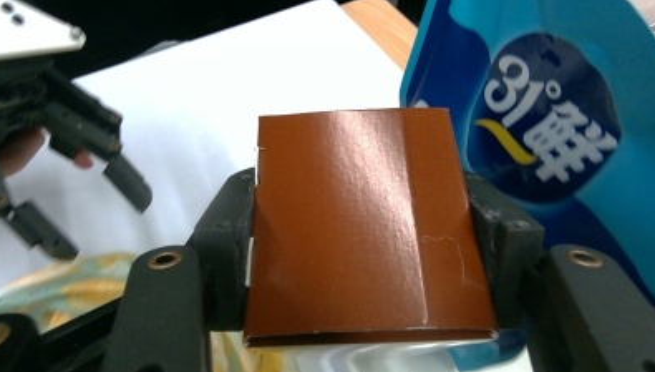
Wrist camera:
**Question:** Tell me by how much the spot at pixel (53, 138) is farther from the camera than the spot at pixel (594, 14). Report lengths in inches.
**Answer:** 5.5

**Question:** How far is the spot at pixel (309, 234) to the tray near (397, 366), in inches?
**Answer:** 9.2

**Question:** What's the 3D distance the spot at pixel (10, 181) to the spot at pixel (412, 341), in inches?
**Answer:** 17.8

